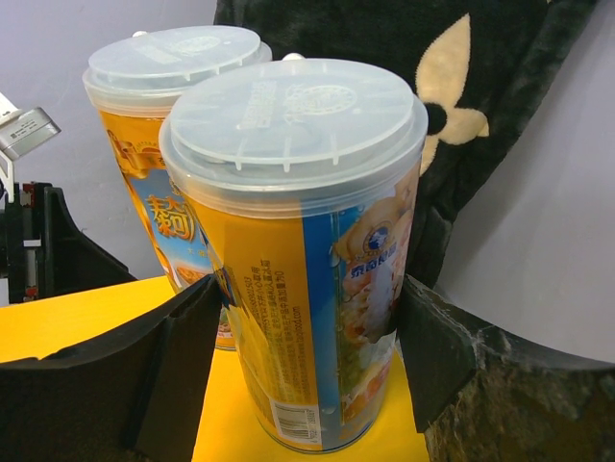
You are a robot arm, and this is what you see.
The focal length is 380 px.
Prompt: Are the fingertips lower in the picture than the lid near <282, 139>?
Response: Yes.

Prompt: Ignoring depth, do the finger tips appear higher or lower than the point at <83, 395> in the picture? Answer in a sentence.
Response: The finger tips are higher in the picture.

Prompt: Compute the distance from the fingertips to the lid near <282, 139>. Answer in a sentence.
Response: The Euclidean distance from the gripper fingertips to the lid near <282, 139> is 3.1 inches.

